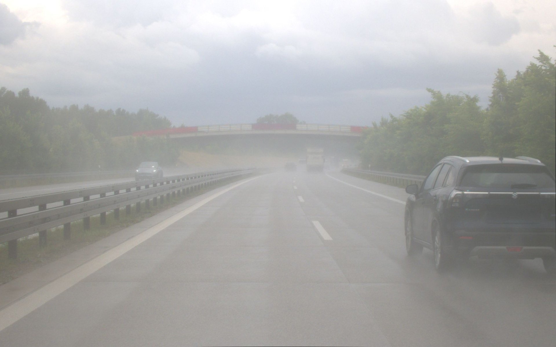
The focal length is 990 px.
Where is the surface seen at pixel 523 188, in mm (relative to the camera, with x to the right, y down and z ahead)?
(2730, 209, 10957)

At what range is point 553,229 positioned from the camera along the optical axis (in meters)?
11.1

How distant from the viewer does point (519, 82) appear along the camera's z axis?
46.4 meters

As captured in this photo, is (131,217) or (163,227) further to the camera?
(131,217)

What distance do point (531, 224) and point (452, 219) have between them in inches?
34.0

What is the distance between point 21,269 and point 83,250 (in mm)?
2974

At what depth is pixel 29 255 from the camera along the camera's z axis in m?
15.5

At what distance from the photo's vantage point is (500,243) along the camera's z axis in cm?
1100

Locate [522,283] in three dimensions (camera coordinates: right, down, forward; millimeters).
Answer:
(2732, 1249, 11008)

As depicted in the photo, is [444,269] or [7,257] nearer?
[444,269]

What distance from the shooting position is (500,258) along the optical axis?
11.0 m

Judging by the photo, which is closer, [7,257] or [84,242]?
[7,257]

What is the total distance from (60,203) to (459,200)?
7362 mm

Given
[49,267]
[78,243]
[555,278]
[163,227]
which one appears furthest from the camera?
[163,227]

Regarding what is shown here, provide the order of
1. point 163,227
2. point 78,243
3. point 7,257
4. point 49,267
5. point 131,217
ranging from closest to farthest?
point 49,267 < point 7,257 < point 78,243 < point 163,227 < point 131,217

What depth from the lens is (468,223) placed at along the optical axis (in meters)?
11.0

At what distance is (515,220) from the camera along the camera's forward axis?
11.1 meters

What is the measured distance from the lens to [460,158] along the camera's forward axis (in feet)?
36.6

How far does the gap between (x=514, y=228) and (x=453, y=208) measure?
27.9 inches

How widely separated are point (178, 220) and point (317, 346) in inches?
663

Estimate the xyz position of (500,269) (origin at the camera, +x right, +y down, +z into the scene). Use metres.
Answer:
(2.47, 1.10, 10.94)

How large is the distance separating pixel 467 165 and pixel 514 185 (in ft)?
1.86

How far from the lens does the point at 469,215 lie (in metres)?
11.0
